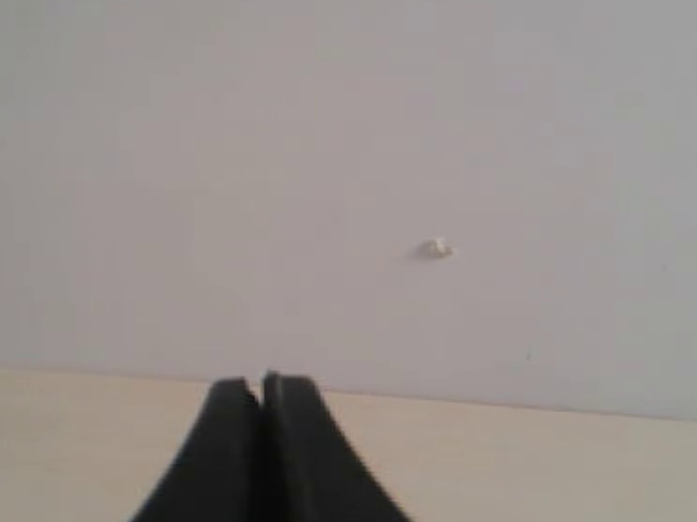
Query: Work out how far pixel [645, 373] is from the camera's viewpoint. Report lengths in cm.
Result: 74.0 cm.
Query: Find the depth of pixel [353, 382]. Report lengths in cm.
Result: 73.8 cm.
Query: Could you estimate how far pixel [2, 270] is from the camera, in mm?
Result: 683 mm.
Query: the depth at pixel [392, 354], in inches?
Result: 28.6 in.
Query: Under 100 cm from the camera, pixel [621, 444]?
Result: Yes.
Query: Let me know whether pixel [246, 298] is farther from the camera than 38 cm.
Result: Yes.
